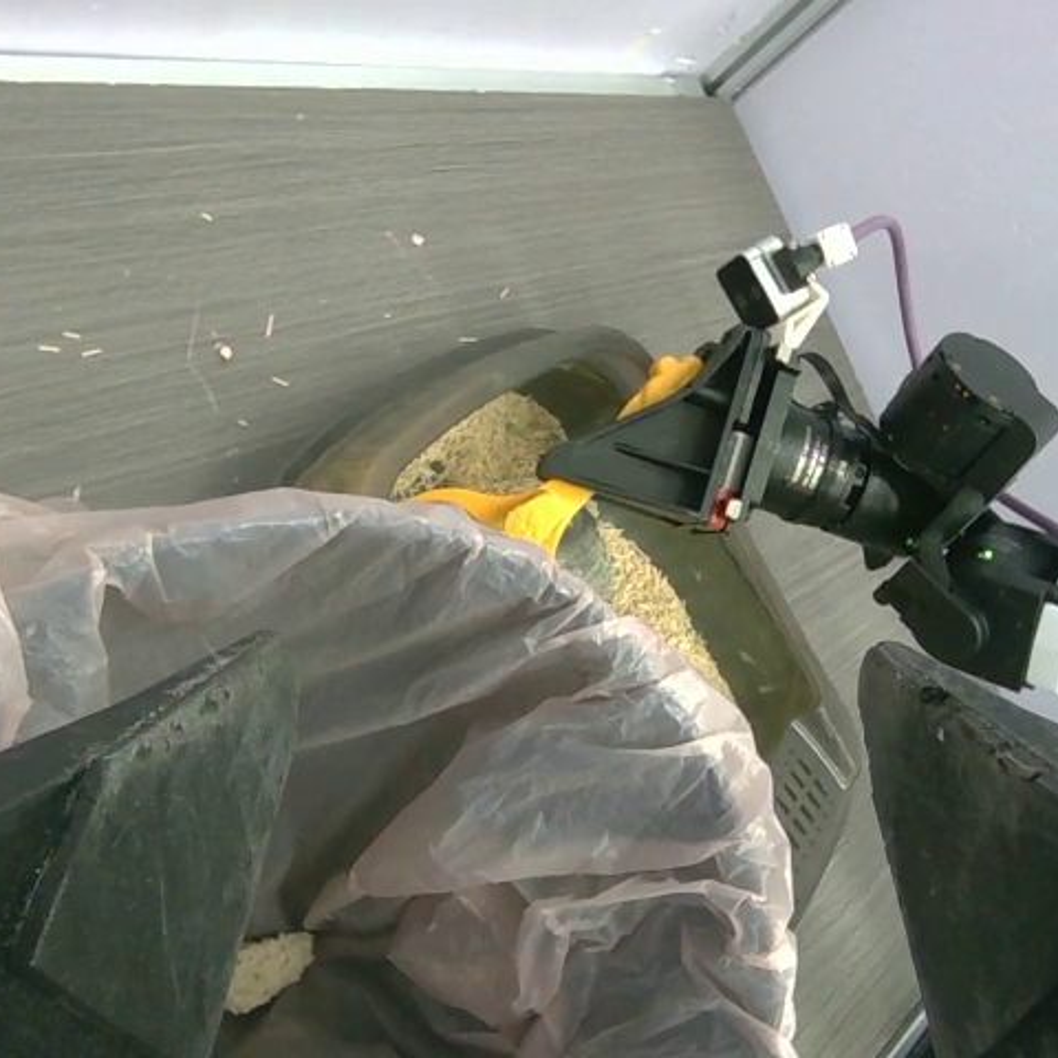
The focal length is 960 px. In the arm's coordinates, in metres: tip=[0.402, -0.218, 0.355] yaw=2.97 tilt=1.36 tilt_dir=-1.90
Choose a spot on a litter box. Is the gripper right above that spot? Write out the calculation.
Litter box: pixel (574, 369)
Going straight down, the gripper lands at: (123, 851)
Gap right in the picture ≈ 0.161 m
Gap up in the picture ≈ 0.250 m
Picture right, in the arm's axes = (cos(yaw), sin(yaw)) = (cos(2.97), sin(2.97)) = (-0.985, 0.171)
Picture up, in the arm's axes = (-sin(yaw), cos(yaw)) = (-0.171, -0.985)
Move = gap right * picture right + gap up * picture up = 0.161 * (-0.985, 0.171) + 0.250 * (-0.171, -0.985) = (-0.201, -0.219) m
New position = tip + move = (0.402, -0.218) + (-0.201, -0.219) = (0.201, -0.437) m
Length of the move = sqrt((-0.201)^2 + (-0.219)^2) = 0.297 m
Lined up (within 0.02 m)? 0.297 >= 0.02, so no
